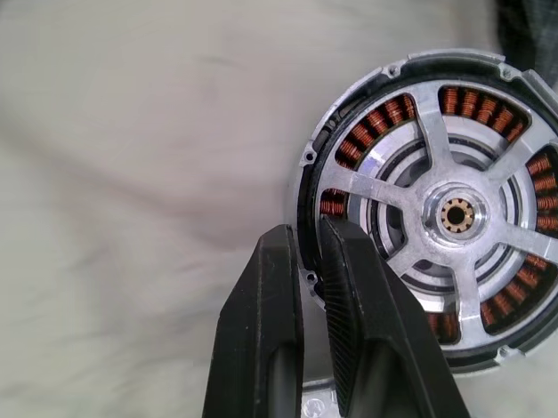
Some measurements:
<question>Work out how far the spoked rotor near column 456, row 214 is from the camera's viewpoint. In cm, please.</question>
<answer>about 10 cm</answer>
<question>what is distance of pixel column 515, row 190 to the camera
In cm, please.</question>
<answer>about 10 cm</answer>
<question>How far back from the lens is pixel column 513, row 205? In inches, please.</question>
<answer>about 4 in</answer>
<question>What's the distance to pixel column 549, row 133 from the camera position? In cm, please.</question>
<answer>about 10 cm</answer>
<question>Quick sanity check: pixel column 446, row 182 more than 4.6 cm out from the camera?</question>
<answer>yes</answer>
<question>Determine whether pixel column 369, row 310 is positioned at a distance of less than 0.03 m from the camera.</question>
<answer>no</answer>
